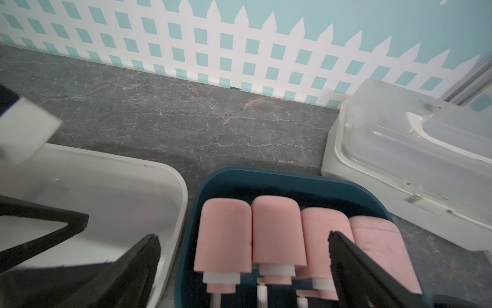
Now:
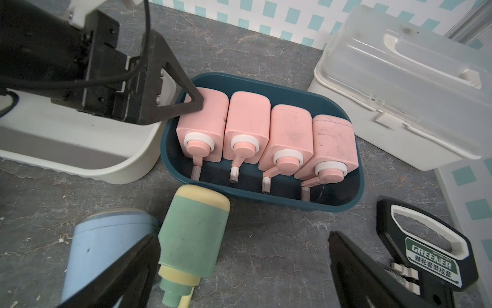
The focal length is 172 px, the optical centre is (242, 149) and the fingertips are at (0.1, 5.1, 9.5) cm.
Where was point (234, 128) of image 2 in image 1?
[265, 258]
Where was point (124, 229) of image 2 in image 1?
out of view
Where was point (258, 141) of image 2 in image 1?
[294, 268]
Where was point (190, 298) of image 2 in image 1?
out of view
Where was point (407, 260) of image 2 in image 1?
out of view
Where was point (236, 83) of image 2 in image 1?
[254, 175]
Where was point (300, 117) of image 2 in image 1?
[338, 226]
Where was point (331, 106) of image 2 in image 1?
[364, 195]
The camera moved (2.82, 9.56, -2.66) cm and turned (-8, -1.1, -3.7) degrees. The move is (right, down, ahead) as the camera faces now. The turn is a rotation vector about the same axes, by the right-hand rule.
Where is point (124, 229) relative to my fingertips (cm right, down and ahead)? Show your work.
In image 1: out of view, so can't triangulate
Depth by eye ≈ 13.4 cm
Right of the camera ≈ -9.2 cm
Down from the camera ≈ 5.9 cm
From the fingertips = (right, down, depth) - fingertips = (-9.2, 5.9, 13.4) - (0.1, 5.1, 9.5) = (-9.3, 0.8, 3.9) cm
Between the fingers? no
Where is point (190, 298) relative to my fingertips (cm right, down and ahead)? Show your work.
In image 1: out of view, so can't triangulate
Depth by eye ≈ 17.3 cm
Right of the camera ≈ -5.3 cm
Down from the camera ≈ 14.0 cm
From the fingertips = (right, down, depth) - fingertips = (-5.3, 14.0, 17.3) - (0.1, 5.1, 9.5) = (-5.4, 8.9, 7.8) cm
Between the fingers? no
